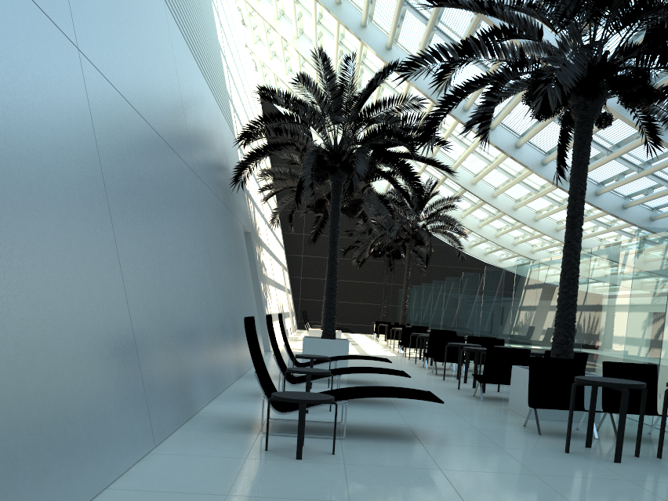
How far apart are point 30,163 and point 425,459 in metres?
3.84

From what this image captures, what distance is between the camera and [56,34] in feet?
18.0

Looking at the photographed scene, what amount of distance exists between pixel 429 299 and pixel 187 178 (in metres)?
19.8

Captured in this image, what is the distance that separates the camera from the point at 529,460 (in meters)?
6.12

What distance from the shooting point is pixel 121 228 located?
20.1 ft

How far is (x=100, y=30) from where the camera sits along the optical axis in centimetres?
687

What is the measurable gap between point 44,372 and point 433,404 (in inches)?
271

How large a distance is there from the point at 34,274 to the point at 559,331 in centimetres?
736

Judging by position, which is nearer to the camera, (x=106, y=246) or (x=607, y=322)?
(x=106, y=246)

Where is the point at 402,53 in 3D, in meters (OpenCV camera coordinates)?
(2.04, -5.66, 21.73)

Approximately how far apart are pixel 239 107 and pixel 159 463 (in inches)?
751

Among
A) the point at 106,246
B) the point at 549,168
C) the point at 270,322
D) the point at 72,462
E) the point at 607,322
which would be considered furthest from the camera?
the point at 549,168

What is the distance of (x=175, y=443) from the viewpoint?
595 centimetres

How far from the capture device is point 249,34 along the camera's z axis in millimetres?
34178

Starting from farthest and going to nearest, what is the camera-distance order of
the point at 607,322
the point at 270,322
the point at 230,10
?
the point at 230,10 → the point at 607,322 → the point at 270,322

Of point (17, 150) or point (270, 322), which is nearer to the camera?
point (17, 150)

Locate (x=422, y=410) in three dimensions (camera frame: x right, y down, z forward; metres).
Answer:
(1.21, 2.15, 9.08)

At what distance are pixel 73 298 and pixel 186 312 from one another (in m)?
3.65

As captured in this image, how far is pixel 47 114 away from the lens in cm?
490

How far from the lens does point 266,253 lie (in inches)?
955

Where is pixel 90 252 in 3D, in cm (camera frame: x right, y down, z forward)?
(-177, 2, 515)

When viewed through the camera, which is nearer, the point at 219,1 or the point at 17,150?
the point at 17,150

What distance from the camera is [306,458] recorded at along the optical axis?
5654mm
